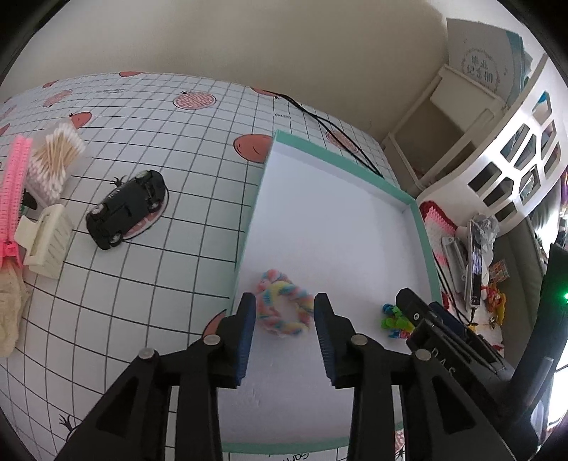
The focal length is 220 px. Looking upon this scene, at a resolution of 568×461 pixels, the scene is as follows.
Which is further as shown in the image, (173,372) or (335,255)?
(335,255)

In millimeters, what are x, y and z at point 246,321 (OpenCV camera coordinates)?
(-17, 36, 94)

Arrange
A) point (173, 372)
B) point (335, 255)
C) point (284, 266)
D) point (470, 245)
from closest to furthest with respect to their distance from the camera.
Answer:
point (173, 372) < point (284, 266) < point (335, 255) < point (470, 245)

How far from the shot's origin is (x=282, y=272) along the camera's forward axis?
0.175 meters

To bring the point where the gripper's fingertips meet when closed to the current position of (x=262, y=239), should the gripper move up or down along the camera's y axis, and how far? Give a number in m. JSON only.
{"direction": "up", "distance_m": 0.038}

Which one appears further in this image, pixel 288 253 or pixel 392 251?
pixel 392 251

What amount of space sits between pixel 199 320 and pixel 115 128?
25.1 cm

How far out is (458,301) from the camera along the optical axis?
29.3 cm

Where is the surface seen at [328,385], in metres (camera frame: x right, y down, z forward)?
(0.035, 0.111, 0.142)

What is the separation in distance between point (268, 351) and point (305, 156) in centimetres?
22.0

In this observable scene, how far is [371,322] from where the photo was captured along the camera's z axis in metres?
0.184

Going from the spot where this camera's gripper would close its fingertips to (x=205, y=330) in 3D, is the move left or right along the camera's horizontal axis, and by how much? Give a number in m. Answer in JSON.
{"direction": "left", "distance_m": 0.053}

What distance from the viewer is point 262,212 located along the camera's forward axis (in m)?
0.197

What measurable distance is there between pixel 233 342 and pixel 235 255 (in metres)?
0.099

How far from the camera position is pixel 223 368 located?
6.8 cm

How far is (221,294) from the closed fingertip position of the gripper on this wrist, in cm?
4.9

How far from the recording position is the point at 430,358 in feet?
0.198

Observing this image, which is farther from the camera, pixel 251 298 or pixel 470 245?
pixel 470 245

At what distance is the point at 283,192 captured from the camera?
0.221 meters

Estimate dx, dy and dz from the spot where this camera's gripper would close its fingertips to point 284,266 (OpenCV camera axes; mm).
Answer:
(1, -16, 48)

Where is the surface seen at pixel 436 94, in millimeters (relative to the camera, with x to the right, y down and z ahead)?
(365, -356, 327)

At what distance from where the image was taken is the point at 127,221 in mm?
135

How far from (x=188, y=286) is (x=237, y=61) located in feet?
1.570

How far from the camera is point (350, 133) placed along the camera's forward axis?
1.263ft

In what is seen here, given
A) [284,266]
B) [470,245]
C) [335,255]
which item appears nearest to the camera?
[284,266]

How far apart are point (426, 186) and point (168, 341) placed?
49.0 centimetres

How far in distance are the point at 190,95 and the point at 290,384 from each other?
39.3 centimetres
